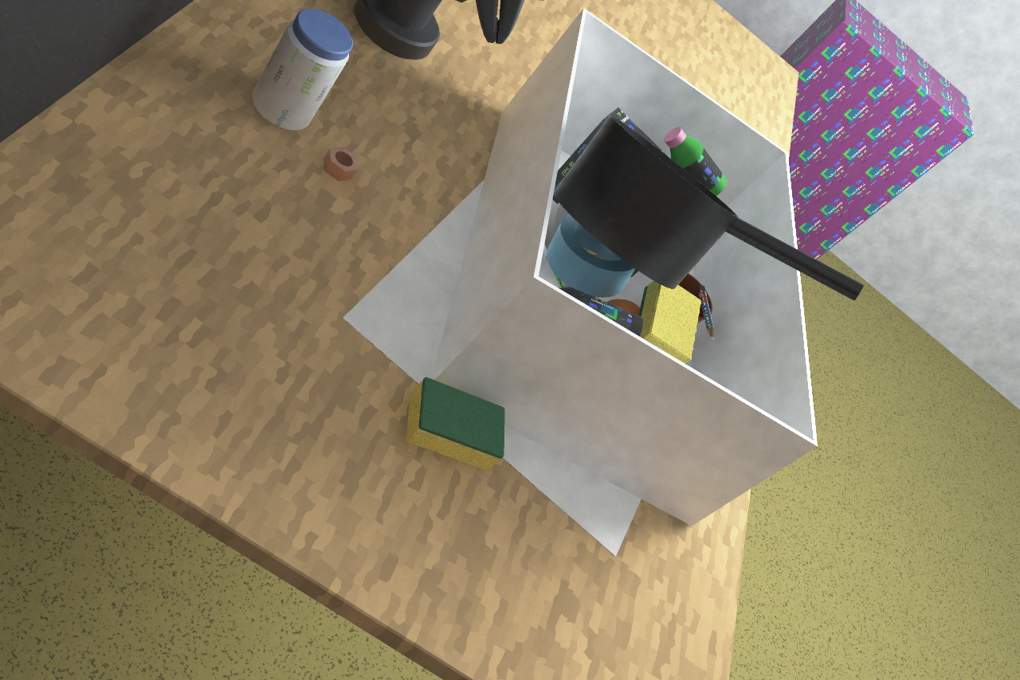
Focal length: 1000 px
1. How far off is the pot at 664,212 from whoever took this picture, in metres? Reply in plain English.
About 1.13 m from the camera.
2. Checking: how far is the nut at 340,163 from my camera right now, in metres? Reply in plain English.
Depth: 1.30 m.
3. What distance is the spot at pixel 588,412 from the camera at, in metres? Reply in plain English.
It's about 1.17 m away.
